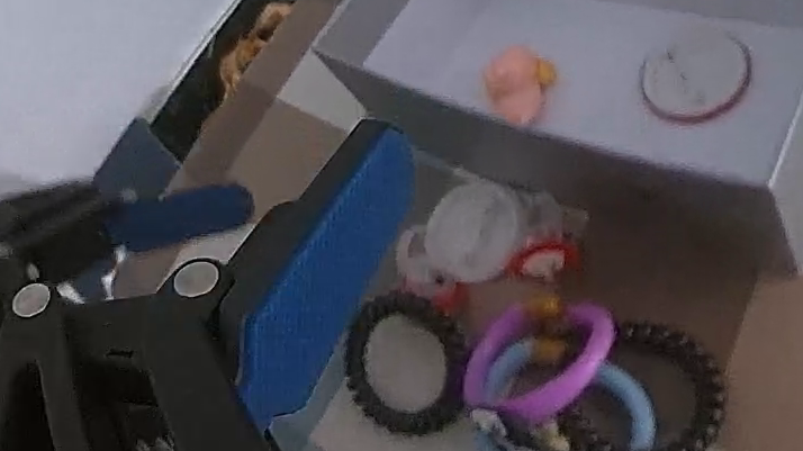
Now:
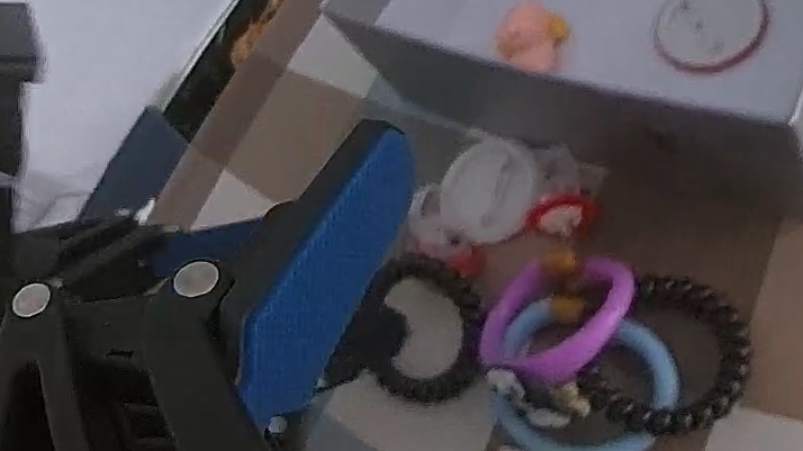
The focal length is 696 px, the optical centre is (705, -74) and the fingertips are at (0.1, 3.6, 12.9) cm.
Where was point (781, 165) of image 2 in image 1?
[759, 221]
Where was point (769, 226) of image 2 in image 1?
[747, 278]
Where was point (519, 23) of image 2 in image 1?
[506, 67]
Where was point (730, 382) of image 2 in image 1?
[705, 427]
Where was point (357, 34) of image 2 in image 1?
[345, 73]
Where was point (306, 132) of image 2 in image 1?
[298, 156]
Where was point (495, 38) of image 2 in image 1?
[483, 81]
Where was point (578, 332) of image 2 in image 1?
[560, 373]
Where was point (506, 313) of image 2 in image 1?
[489, 352]
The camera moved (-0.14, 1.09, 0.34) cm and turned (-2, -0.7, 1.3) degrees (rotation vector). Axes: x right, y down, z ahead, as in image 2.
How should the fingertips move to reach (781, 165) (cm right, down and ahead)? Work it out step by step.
Match in image 1: (759, 221)
Lens distortion: too large to triangulate
Depth ≈ 17.1 cm
Right of the camera ≈ 1.9 cm
Down from the camera ≈ 6.2 cm
Offset = (right, down, depth) - fingertips = (1.9, 6.2, 17.1) - (0.1, 3.6, 12.9) = (1.8, 2.6, 4.2) cm
Would the fingertips close on that exact spot? no
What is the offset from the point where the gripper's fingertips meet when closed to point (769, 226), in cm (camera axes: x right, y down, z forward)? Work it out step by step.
Match in image 1: (747, 278)
Lens distortion: too large to triangulate
Depth ≈ 19.8 cm
Right of the camera ≈ 2.0 cm
Down from the camera ≈ 9.2 cm
Offset = (right, down, depth) - fingertips = (2.0, 9.2, 19.8) - (0.1, 3.6, 12.9) = (1.9, 5.6, 6.9) cm
Would the fingertips close on that exact spot? no
